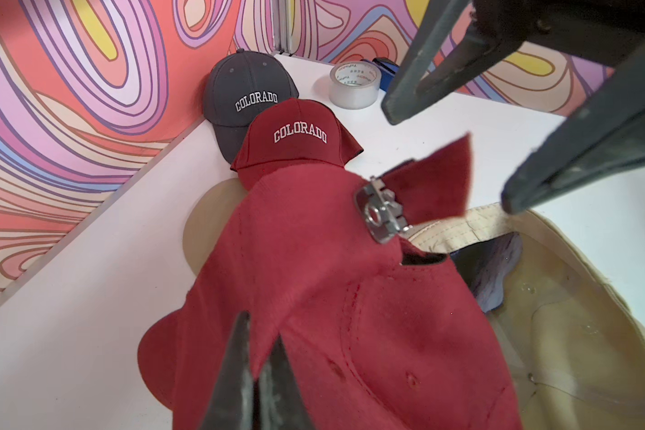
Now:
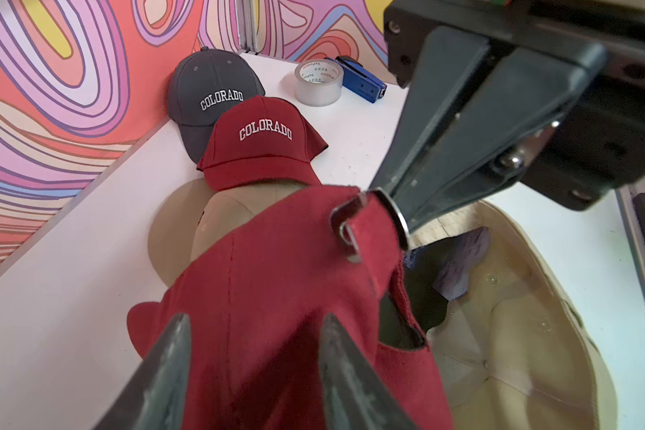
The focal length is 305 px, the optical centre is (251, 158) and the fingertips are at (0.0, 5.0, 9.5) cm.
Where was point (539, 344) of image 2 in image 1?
[586, 347]
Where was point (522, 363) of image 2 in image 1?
[567, 365]
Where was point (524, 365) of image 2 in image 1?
[570, 368]
